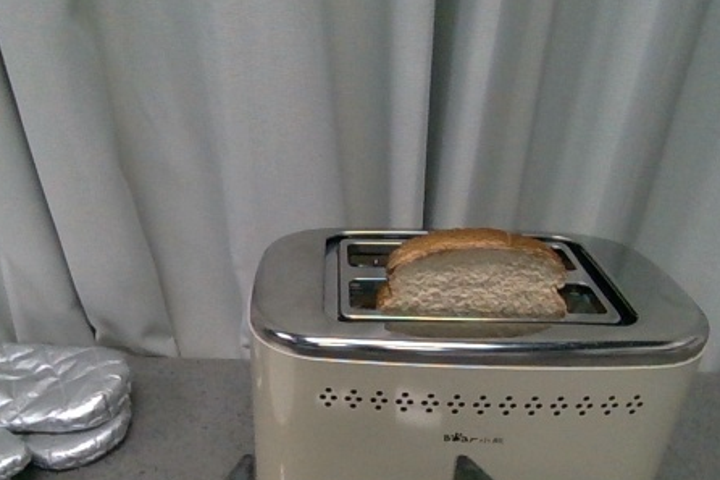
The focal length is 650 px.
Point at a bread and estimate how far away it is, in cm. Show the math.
Location: (457, 272)
Edges: (387, 270), (564, 275)
Apparent size = √((564 − 387)² + (275 − 270)²) = 177 px
True size ≈ 9.2 cm
Distance from the camera = focal length × true size / apparent size = 650 × 9.2 / 177 = 33.8 cm
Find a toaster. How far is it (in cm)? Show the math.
Location: (372, 400)
Edges: (254, 397), (682, 403)
Apparent size = √((682 − 254)² + (403 − 397)²) = 428 px
True size ≈ 22.9 cm
Distance from the camera = focal length × true size / apparent size = 650 × 22.9 / 428 = 34.8 cm
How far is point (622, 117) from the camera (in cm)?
50.0
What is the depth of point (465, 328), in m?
0.328
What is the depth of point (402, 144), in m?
0.521
